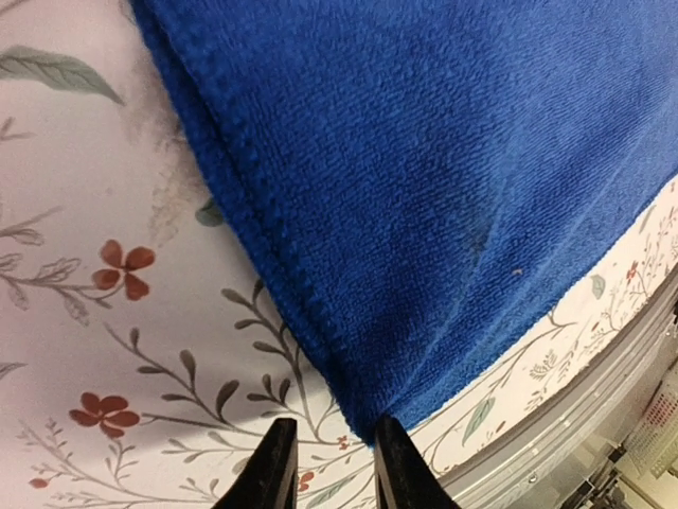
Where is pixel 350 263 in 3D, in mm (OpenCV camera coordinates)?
(3, 3, 83)

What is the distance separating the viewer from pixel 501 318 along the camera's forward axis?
0.11 metres

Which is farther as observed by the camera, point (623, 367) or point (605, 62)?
point (623, 367)

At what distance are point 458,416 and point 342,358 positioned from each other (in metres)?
0.09

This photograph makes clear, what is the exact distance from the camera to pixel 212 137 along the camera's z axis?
0.06m

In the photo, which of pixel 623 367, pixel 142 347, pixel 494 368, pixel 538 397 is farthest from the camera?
pixel 623 367

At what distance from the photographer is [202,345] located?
0.09 m

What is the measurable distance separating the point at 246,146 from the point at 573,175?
0.345 feet

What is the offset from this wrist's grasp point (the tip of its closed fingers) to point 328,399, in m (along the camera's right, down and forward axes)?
(-0.002, -0.004, 0.015)

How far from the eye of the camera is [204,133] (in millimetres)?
63

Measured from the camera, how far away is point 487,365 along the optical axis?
4.79 inches

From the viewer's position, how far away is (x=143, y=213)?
69 millimetres

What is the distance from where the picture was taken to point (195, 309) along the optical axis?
3.19 inches

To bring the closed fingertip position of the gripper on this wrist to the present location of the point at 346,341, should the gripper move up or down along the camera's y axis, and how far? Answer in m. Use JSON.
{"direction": "up", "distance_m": 0.028}

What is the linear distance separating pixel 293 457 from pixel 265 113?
3.40 inches

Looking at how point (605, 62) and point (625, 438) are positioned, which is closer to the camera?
point (605, 62)

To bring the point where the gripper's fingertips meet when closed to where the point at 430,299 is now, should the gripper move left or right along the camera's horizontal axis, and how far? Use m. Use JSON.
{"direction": "right", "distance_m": 0.024}

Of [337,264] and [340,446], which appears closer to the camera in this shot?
[337,264]

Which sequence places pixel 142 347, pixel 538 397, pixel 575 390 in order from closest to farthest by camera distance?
pixel 142 347 → pixel 538 397 → pixel 575 390

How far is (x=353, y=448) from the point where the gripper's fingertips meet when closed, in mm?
39

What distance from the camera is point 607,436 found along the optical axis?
1.265 feet

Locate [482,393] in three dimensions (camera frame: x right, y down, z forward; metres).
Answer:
(0.067, 0.066, 0.148)

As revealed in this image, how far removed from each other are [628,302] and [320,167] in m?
0.26

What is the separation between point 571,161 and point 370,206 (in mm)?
78

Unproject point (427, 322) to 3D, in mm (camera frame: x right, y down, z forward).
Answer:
(24, 19, 91)

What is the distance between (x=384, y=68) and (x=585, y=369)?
0.25 m

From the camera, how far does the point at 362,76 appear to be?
0.07m
